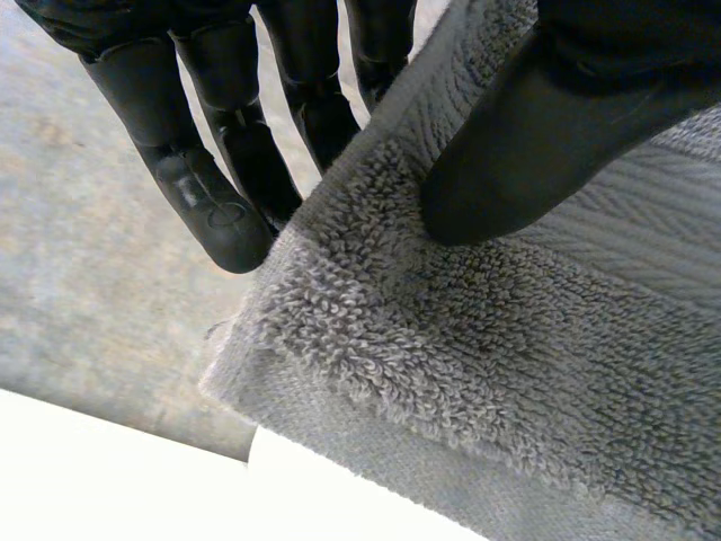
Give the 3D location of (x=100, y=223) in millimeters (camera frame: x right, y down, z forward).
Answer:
(-341, -66, 574)

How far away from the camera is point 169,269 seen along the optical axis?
0.609 m

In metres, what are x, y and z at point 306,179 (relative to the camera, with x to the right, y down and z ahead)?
(-0.081, -0.140, 0.654)

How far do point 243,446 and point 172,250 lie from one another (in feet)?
1.033

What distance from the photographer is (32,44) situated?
523 mm

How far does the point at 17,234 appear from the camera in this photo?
0.546 metres

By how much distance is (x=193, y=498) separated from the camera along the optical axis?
1.728 ft

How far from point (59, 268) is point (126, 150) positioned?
0.578 feet

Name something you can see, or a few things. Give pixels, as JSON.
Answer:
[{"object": "terry cloth", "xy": [473, 373]}]

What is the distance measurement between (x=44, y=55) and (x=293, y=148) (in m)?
0.315

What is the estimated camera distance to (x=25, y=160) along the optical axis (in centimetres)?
53.8

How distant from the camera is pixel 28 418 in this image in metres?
0.531

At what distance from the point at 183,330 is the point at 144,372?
3.05 inches

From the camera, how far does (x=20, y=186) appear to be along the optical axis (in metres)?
0.540

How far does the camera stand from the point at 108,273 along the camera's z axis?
1.922ft
